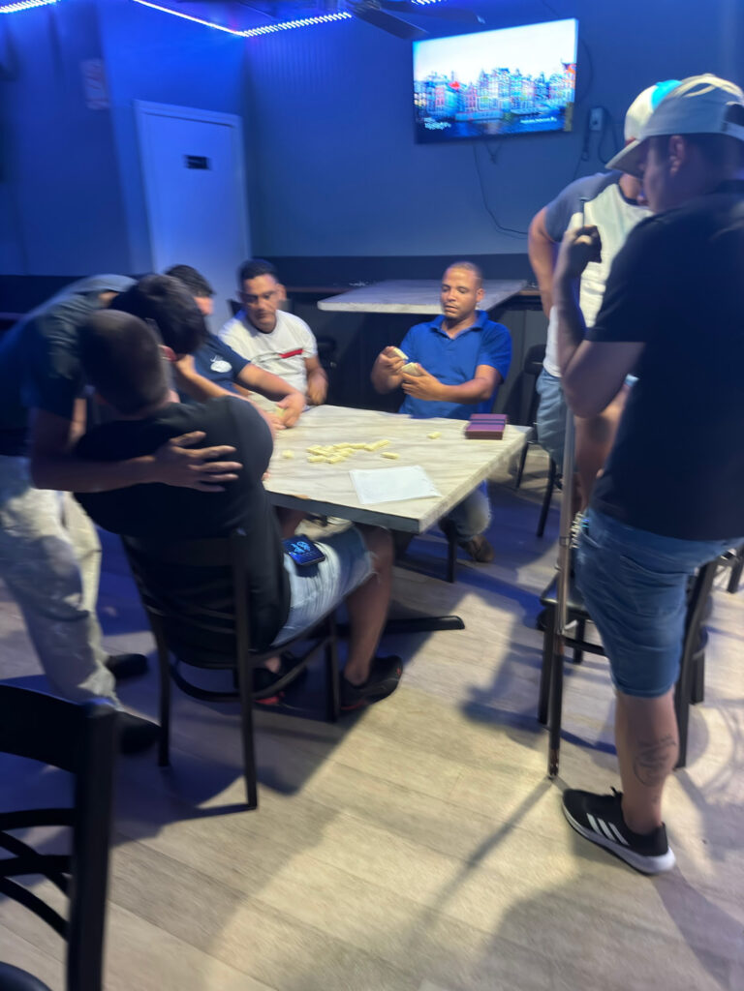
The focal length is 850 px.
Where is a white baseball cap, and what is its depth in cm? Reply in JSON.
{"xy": [646, 107], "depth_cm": 231.4}
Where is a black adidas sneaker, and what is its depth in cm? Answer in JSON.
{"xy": [616, 831], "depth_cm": 195.4}
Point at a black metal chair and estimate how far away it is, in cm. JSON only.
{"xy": [215, 632], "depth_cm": 201.4}
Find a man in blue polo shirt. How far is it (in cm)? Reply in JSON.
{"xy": [452, 380], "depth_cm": 334.2}
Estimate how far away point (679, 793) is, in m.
2.129
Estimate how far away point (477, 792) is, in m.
2.149
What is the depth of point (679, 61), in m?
4.479
